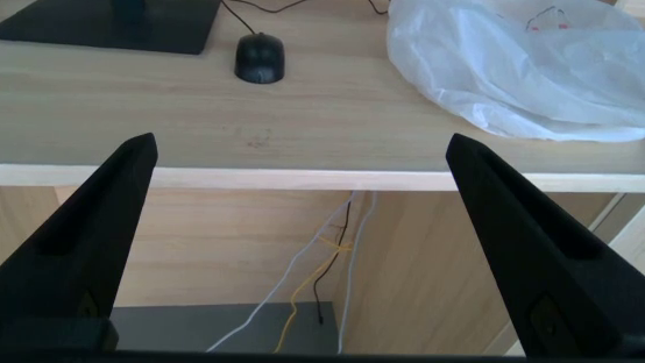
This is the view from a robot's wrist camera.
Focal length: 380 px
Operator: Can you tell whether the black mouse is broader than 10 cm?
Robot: no
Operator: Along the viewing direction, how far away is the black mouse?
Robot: 38.4 cm
